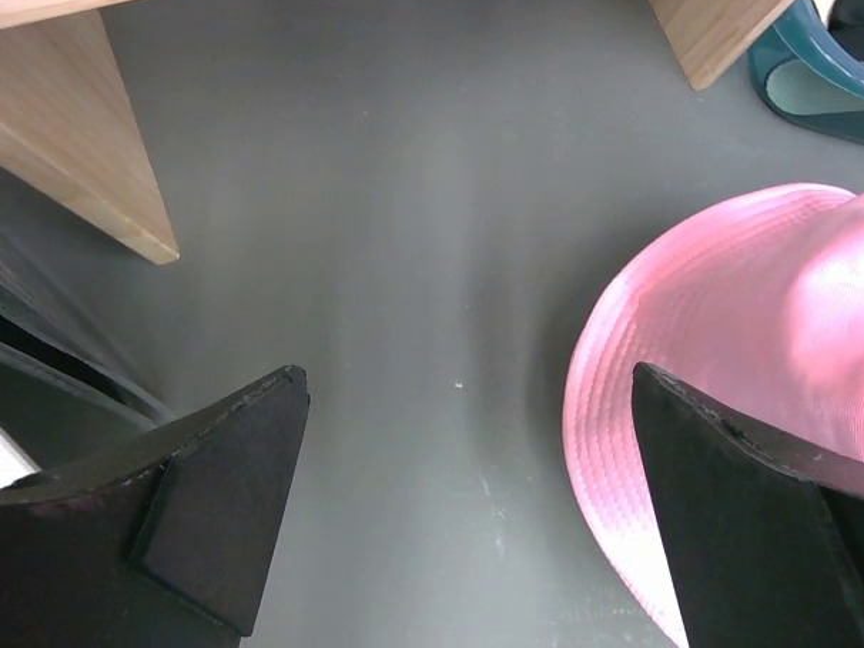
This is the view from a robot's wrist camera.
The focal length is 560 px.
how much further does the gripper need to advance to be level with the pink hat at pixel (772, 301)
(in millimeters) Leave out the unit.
42

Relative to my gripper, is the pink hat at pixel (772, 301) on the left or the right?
right

